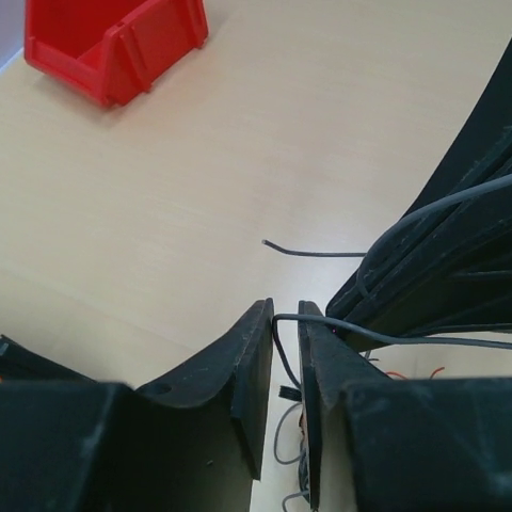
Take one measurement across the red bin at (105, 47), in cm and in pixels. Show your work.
Actual size ≈ 16.4 cm
Opposite edges: (25, 53), (186, 53)
Size in the image = 186 − 25 = 161 px
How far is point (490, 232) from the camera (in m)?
0.095
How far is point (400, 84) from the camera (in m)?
0.465
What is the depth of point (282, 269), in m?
0.361
